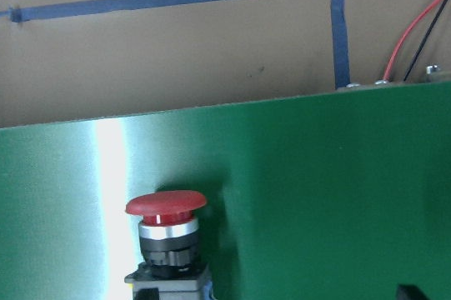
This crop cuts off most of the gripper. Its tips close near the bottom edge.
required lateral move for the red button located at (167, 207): left
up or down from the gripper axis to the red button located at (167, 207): up
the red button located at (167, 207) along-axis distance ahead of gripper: 3.2 centimetres
